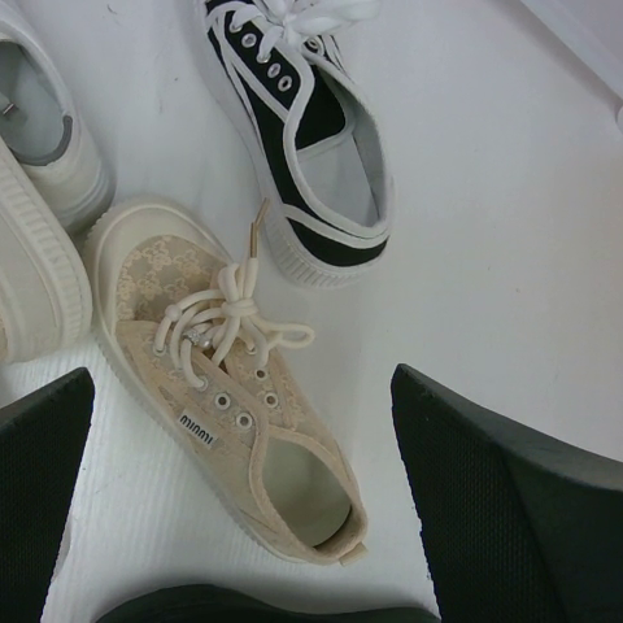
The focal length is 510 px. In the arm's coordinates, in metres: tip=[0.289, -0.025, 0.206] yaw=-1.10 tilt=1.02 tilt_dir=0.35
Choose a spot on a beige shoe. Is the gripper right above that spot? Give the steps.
Beige shoe: pixel (188, 343)
Going straight down, the gripper lands at: (194, 379)
Offset right in the image ≈ -0.003 m
Offset up in the image ≈ 0.020 m
Image right, in the arm's axes = (cos(yaw), sin(yaw)) = (cos(-1.10), sin(-1.10)) = (0.454, -0.891)
Image up, in the arm's axes = (-sin(yaw), cos(yaw)) = (0.891, 0.454)
Move = offset right × image right + offset up × image up = -0.003 × (0.454, -0.891) + 0.020 × (0.891, 0.454) = (0.016, 0.012) m
Target = tip + move = (0.289, -0.025) + (0.016, 0.012) = (0.305, -0.013) m
Distance to move = √(0.016² + 0.012²) = 0.02000 m
Lined up (within 0.02 m)? 0.02000 ≥ 0.02, so no
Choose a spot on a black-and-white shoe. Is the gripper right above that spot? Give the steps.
Black-and-white shoe: pixel (269, 55)
Going straight down, the gripper lands at: (194, 379)
Offset right in the image ≈ 0.039 m
Offset up in the image ≈ 0.184 m
Image right, in the arm's axes = (cos(yaw), sin(yaw)) = (cos(-1.10), sin(-1.10)) = (0.454, -0.891)
Image up, in the arm's axes = (-sin(yaw), cos(yaw)) = (0.891, 0.454)
Move = offset right × image right + offset up × image up = 0.039 × (0.454, -0.891) + 0.184 × (0.891, 0.454) = (0.182, 0.049) m
Target = tip + move = (0.289, -0.025) + (0.182, 0.049) = (0.471, 0.024) m
Distance to move = √(0.182² + 0.049²) = 0.188 m
Lined up (within 0.02 m)? 0.188 ≥ 0.02, so no
